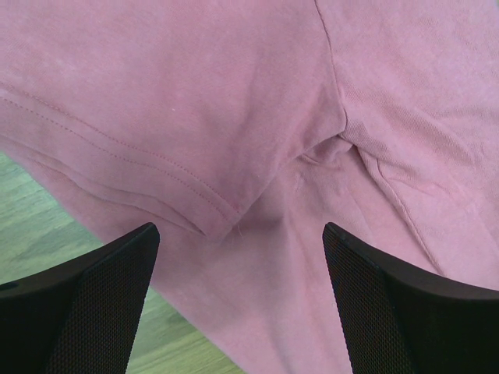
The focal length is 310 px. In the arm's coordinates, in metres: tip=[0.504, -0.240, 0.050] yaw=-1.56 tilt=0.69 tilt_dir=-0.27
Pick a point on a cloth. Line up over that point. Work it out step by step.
Cloth: pixel (239, 125)
Spot straight below the gripper: (230, 215)
Error right in the picture: about 0.006 m
Error up in the picture: about 0.049 m
Picture right, in the arm's axes = (cos(yaw), sin(yaw)) = (cos(-1.56), sin(-1.56)) = (0.011, -1.000)
Picture up, in the arm's axes = (-sin(yaw), cos(yaw)) = (1.000, 0.011)
Move = error right * picture right + error up * picture up = 0.006 * (0.011, -1.000) + 0.049 * (1.000, 0.011) = (0.049, -0.005) m
New position = tip + move = (0.504, -0.240) + (0.049, -0.005) = (0.553, -0.245) m
Length of the move = sqrt(0.049^2 + (-0.005)^2) = 0.049 m
Already lined up (within 0.02 m)? 0.049 >= 0.02, so no
